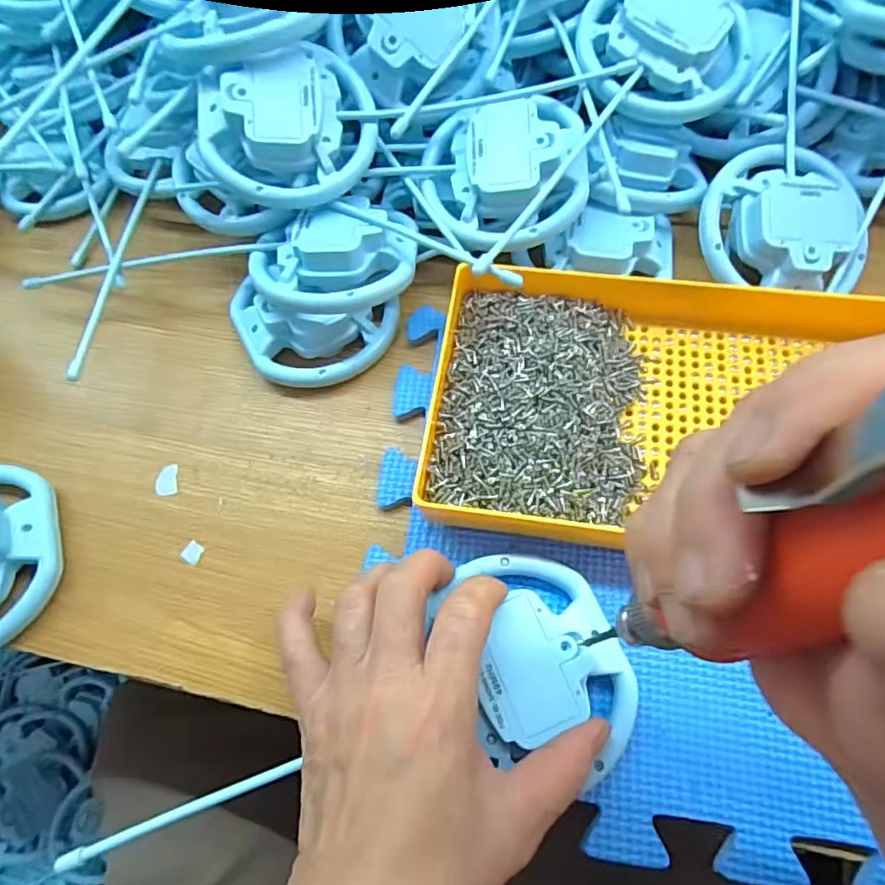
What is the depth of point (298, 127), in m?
0.32
